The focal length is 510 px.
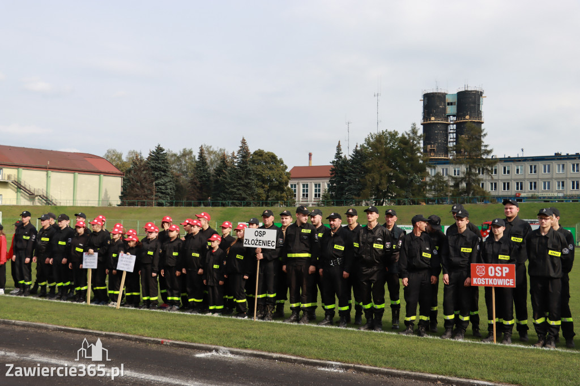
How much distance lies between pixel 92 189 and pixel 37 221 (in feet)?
108

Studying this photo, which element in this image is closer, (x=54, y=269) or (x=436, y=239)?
(x=436, y=239)

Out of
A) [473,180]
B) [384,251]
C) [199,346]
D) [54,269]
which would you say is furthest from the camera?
[473,180]

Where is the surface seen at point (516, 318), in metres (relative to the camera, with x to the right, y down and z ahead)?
(4.15, 2.31, 9.34)

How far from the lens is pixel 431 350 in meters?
7.81

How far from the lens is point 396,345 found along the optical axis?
8.11 m

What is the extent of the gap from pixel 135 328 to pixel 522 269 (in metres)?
6.97

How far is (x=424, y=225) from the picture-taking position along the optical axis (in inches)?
382

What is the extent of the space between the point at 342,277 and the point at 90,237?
6874 millimetres

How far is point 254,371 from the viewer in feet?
22.9

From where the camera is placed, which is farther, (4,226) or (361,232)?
(4,226)

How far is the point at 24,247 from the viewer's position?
46.6 feet

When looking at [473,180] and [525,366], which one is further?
[473,180]

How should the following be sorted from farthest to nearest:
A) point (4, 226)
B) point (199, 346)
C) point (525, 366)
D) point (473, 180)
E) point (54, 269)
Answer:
point (473, 180), point (4, 226), point (54, 269), point (199, 346), point (525, 366)

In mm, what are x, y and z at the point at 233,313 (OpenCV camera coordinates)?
(-1279, 2704, 11438)

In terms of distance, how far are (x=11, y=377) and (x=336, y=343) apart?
4.62 meters

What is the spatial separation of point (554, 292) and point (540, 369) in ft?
7.13

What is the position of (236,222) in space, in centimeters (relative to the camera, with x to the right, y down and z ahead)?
(-578, 315, 5500)

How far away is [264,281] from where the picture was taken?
10828mm

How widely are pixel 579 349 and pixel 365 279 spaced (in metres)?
3.66

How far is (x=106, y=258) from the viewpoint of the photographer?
42.2 feet

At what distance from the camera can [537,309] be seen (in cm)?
857

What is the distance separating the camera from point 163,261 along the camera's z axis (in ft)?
39.2
